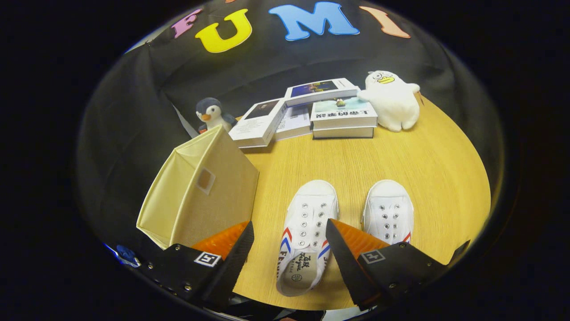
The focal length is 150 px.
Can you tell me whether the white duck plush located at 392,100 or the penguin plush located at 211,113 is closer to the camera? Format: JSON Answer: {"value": "white duck plush"}
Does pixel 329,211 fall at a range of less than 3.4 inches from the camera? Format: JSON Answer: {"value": false}
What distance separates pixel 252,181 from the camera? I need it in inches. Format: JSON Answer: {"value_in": 13.5}
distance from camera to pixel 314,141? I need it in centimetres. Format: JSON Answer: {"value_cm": 38.5}
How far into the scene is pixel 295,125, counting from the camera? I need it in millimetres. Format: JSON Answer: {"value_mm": 419}
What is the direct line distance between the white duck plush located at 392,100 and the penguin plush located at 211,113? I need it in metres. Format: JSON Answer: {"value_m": 0.548}
